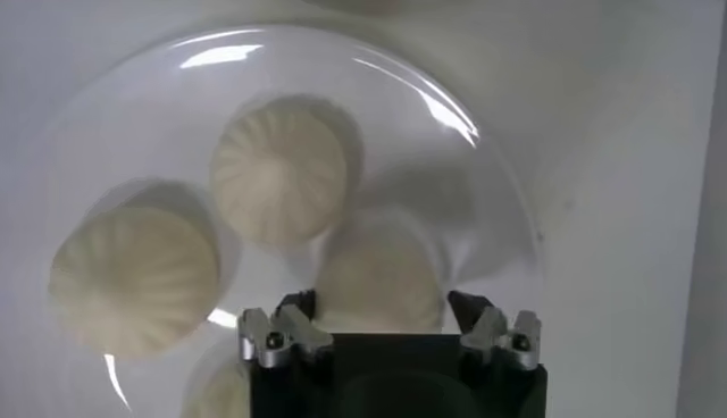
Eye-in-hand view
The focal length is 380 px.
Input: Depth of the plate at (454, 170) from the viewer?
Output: 24.5 centimetres
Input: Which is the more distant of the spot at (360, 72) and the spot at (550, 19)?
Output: the spot at (550, 19)
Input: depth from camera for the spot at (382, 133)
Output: 24.0 centimetres
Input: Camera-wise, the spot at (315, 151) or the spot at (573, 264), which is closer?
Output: the spot at (315, 151)
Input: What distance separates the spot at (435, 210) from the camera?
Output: 24.6 centimetres
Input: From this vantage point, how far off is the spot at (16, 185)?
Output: 22.1 centimetres
